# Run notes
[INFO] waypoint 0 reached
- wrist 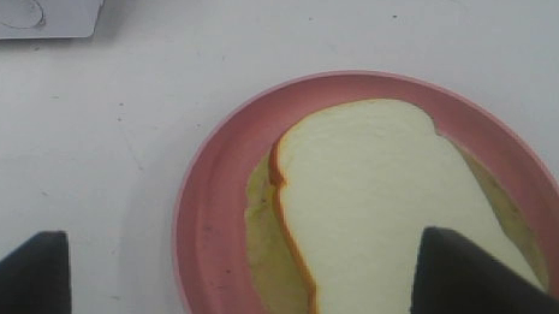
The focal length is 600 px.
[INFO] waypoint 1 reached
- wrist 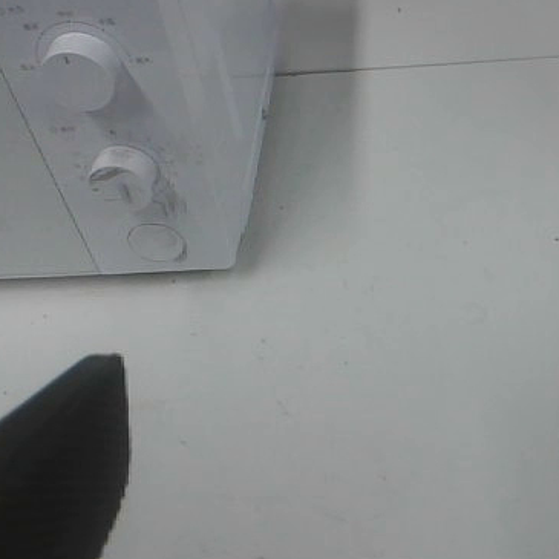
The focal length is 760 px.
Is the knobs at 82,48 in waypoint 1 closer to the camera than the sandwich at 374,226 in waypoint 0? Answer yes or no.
no

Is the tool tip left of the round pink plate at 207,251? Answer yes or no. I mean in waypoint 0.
no

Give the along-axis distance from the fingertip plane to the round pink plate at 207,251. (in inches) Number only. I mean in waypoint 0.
7.2

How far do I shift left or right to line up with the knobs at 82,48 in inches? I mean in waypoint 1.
4.9 to the left

